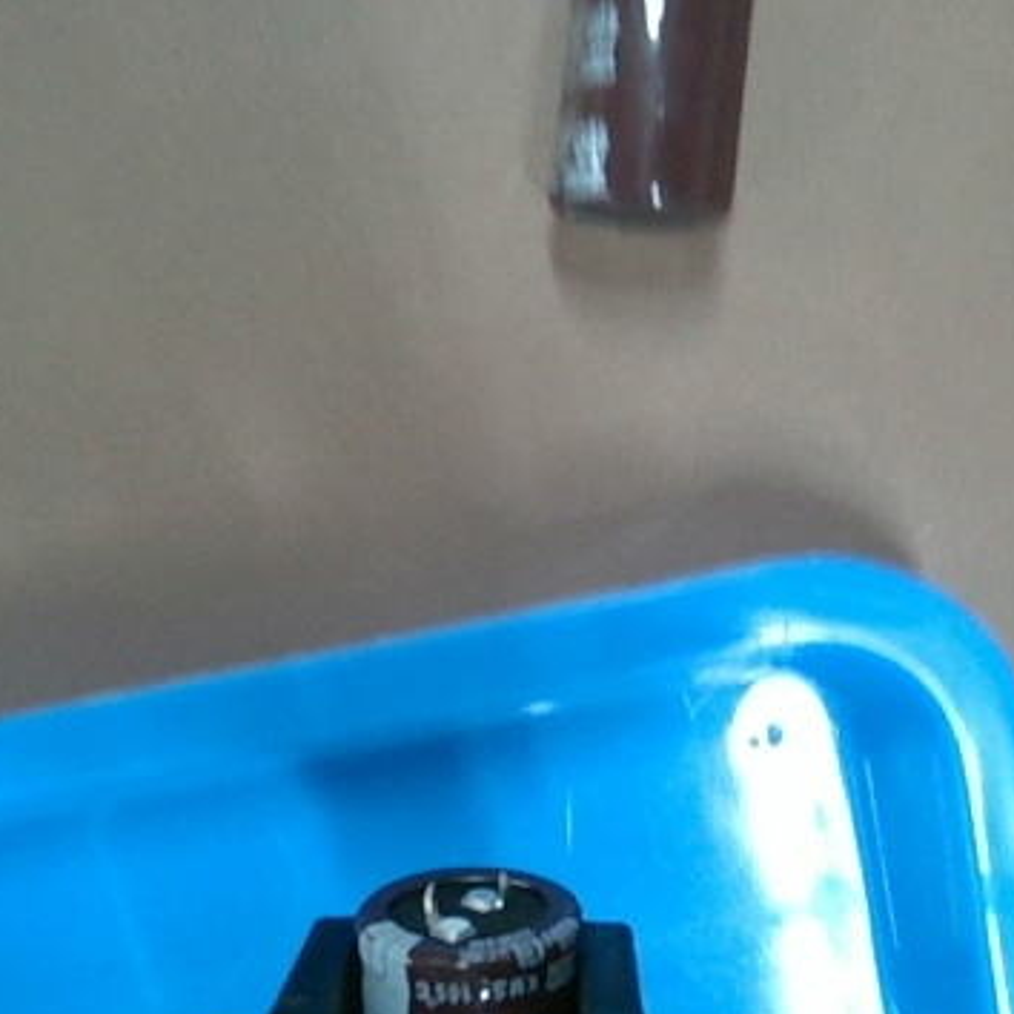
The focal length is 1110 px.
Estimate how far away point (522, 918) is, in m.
0.15
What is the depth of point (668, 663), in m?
0.17
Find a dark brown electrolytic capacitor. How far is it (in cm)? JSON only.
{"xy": [660, 21], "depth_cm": 16.0}
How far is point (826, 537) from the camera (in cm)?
20.1
